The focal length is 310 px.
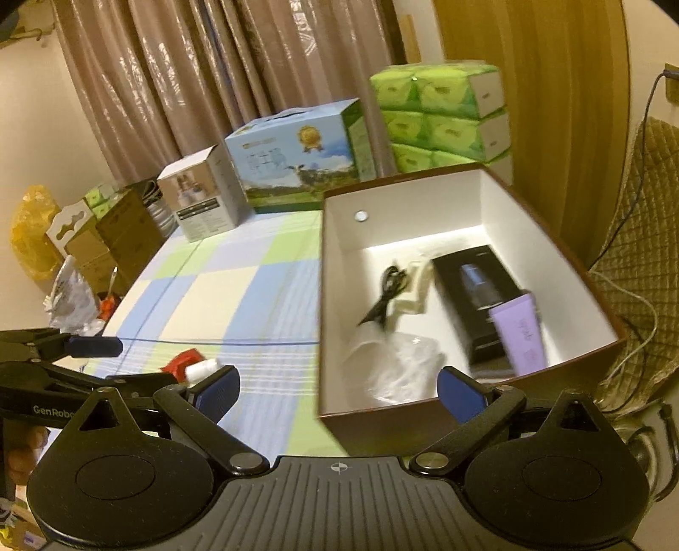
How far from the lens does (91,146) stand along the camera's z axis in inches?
55.36

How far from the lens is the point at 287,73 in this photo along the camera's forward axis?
3.902ft

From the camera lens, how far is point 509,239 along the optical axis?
0.38 metres

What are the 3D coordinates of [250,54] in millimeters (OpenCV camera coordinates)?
(-399, -1086, 1099)

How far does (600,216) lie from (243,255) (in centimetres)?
93.4

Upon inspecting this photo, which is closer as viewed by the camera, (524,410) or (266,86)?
(524,410)

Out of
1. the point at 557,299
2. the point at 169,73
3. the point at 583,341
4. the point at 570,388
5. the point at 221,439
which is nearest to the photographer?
the point at 221,439

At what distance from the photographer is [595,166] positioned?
561 millimetres

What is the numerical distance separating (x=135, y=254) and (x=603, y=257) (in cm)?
171.8

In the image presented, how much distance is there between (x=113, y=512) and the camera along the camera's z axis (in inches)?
1.34

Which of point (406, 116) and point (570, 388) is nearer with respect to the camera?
point (570, 388)

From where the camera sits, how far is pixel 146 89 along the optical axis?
117.0cm

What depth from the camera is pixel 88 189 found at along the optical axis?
4.800 feet

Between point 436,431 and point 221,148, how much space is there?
725mm

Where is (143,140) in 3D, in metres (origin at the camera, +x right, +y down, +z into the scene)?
(-1.128, -0.888, 1.430)

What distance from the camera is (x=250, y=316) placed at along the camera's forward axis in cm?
46.9

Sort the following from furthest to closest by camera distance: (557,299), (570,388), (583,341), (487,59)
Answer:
(487,59) > (557,299) > (583,341) > (570,388)

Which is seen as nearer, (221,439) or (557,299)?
(221,439)

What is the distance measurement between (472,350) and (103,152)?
2.18 m

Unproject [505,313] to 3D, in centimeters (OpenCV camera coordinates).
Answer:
(15.2, 1.8, 26.2)

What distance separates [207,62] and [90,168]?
107.0cm

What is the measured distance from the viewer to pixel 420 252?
472 mm

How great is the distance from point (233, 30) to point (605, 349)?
1.62 meters
